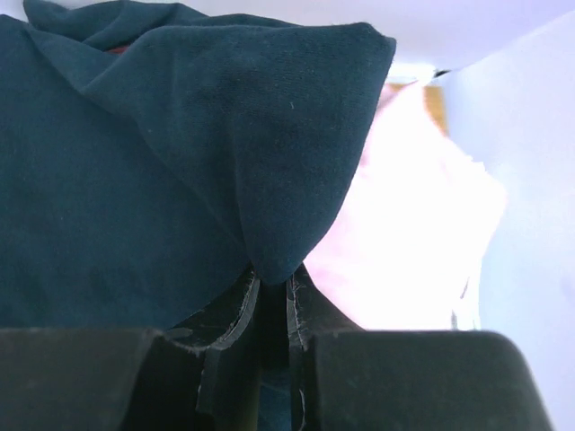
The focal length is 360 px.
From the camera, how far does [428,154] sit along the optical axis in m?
0.316

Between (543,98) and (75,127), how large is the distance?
0.411m

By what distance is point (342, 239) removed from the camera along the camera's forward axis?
0.276 metres

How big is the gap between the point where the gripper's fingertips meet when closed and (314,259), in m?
0.119

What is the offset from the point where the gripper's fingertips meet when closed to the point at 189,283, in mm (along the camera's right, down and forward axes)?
(-49, 16, 42)

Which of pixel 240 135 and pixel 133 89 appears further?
pixel 133 89

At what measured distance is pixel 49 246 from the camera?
0.682 ft

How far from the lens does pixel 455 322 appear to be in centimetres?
34.5

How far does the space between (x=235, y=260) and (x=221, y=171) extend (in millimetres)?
48

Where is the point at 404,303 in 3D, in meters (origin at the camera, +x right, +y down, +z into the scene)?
(0.094, 0.070, 0.288)

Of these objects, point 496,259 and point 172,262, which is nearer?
point 172,262

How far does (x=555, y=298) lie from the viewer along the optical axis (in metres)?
0.366

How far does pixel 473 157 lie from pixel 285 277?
386 millimetres

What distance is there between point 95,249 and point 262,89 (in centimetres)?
14.9

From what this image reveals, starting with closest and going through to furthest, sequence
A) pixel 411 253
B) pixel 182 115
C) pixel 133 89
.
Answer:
pixel 182 115, pixel 133 89, pixel 411 253

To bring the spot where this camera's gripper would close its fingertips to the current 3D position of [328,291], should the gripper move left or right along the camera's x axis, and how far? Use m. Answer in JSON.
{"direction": "right", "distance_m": 0.034}

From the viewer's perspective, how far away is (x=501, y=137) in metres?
0.390

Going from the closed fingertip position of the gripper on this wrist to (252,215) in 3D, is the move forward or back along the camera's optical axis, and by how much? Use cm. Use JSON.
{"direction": "back", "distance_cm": 2.6}

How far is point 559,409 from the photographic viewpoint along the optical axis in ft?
1.242

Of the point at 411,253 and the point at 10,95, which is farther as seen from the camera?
the point at 411,253

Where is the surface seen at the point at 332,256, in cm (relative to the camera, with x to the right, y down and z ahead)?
(3.3, 2.9, 27.0)

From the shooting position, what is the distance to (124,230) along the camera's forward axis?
0.207 m

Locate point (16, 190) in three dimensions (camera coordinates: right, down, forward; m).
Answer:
(-0.162, -0.016, 0.208)

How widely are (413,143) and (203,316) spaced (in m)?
0.274

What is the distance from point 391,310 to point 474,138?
0.840ft

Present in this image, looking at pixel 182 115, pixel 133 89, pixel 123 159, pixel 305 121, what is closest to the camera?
pixel 305 121

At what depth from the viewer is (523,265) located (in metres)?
0.390
